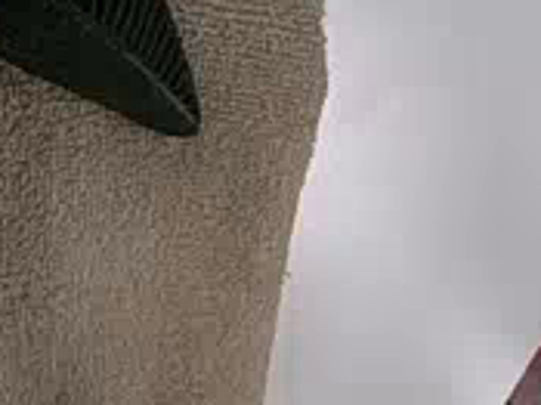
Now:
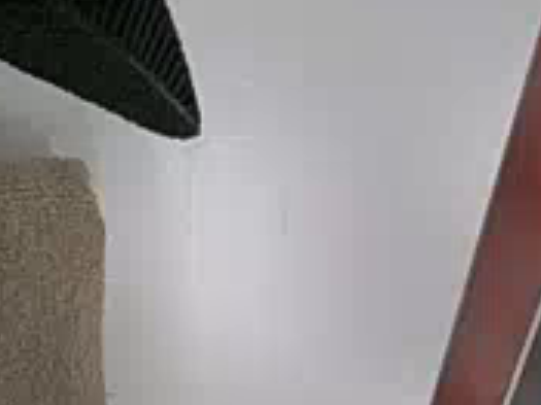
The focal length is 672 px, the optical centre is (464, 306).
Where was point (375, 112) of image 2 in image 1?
out of view
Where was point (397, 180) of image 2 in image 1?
out of view
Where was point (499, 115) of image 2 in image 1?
out of view
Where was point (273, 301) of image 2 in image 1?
[398, 278]
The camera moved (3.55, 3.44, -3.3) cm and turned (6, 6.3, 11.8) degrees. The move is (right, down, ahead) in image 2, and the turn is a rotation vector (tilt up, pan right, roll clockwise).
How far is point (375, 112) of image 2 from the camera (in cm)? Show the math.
In image 1: out of view, so can't triangulate
Depth ≈ 35.7 cm
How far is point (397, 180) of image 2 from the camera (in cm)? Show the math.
In image 1: out of view, so can't triangulate
Depth ≈ 40.4 cm
